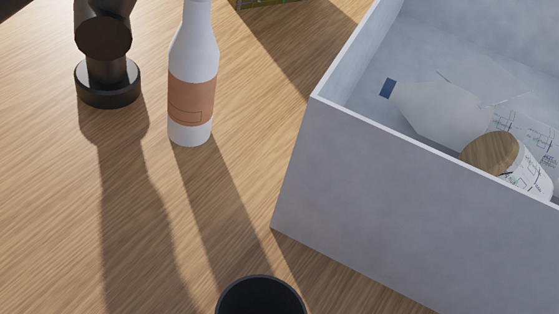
point x=110, y=183 distance from lens (millimetres) ... 603
depth difference (point x=221, y=38 farther than point x=344, y=116) (millimetres) ... 391
range to the bottle at x=466, y=122 (millimetres) ... 690
viewer distance to point x=372, y=222 (millimetres) ... 518
sensor-to-point x=427, y=25 distance (millimetres) ... 977
further back: point x=510, y=11 or point x=307, y=165 ... point x=510, y=11
point x=221, y=38 → the bottle at x=466, y=122 length (millimetres) ... 417
